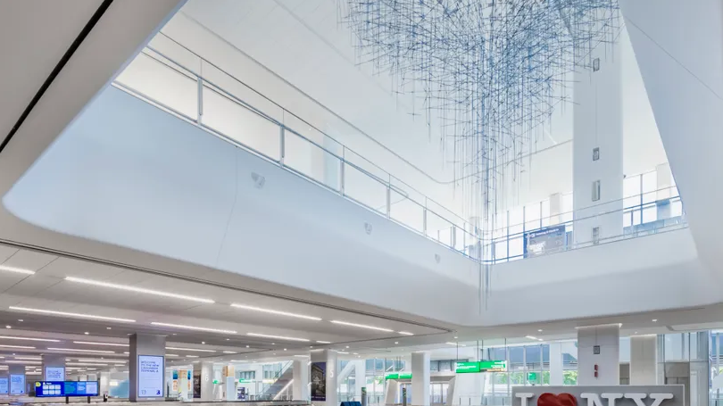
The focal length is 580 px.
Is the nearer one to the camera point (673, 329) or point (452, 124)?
point (452, 124)

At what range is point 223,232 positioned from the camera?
11.1 metres

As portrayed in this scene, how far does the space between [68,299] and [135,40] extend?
1342 cm

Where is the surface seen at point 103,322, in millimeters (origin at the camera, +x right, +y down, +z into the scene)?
(-8613, 4054, 20341)

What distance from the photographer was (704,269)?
1387cm

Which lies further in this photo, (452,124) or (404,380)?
(404,380)

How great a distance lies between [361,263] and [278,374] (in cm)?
5127

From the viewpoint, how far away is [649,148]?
72.8ft

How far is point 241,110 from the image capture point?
43.2 feet

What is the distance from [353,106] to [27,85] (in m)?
14.7

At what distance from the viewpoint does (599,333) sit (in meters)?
19.4

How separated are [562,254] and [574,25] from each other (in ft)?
36.5

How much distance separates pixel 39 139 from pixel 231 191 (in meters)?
5.63

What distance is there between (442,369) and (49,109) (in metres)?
43.8

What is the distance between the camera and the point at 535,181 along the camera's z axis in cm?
2569

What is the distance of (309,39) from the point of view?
1596 cm

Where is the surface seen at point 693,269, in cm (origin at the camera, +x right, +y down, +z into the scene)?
(872, 172, 1435)

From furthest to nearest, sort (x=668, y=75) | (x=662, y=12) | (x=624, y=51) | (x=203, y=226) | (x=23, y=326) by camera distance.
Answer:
(x=23, y=326) > (x=624, y=51) > (x=203, y=226) > (x=668, y=75) > (x=662, y=12)

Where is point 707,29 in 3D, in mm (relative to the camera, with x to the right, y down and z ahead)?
(2495, -1257, 4009)

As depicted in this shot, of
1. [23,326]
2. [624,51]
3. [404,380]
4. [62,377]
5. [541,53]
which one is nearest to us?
[541,53]

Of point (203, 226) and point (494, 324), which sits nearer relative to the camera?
point (203, 226)

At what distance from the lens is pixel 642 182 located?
21979 millimetres

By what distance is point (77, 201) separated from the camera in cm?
900
